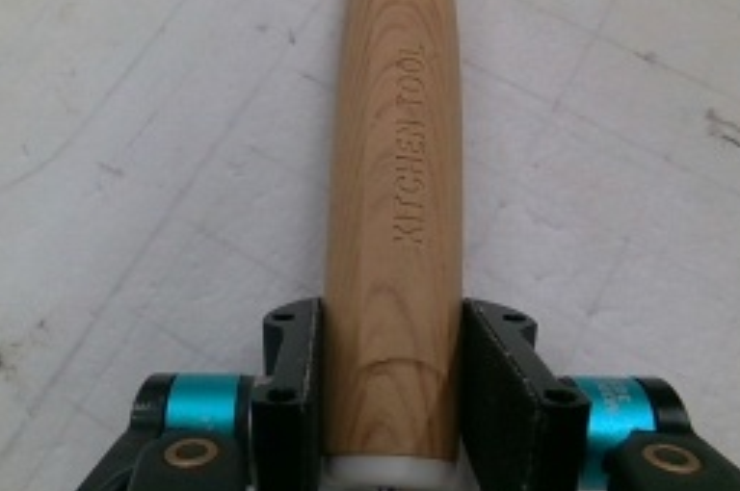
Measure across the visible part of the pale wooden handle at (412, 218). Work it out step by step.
True span ~ 1.9 cm
Endpoints: (330, 217), (460, 219)
Span in pixels = sqrt((460 - 330)**2 + (219 - 217)**2) = 130 px
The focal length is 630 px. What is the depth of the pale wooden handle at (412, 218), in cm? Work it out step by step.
Distance = focal length * true span / span in pixels = 630 * 1.9 / 130 = 9.2 cm
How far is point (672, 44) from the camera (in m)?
0.13
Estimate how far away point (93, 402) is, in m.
0.11
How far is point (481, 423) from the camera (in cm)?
8.4
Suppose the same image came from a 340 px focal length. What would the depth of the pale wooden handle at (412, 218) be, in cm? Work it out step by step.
Distance = focal length * true span / span in pixels = 340 * 1.9 / 130 = 5.0 cm
